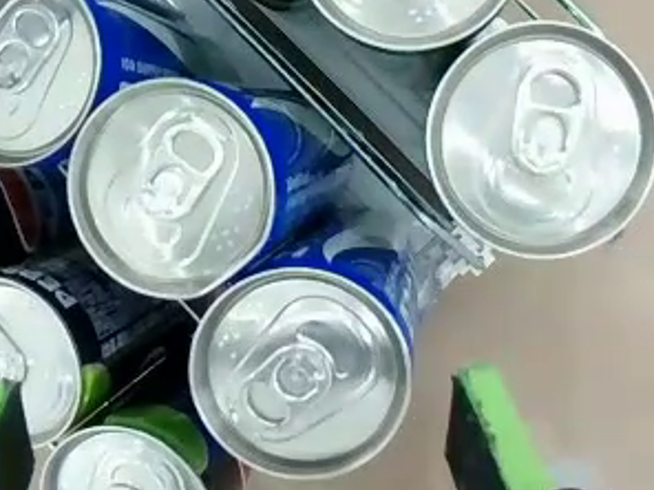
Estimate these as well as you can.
[INFO] true width of the silver can tops: 5 centimeters.
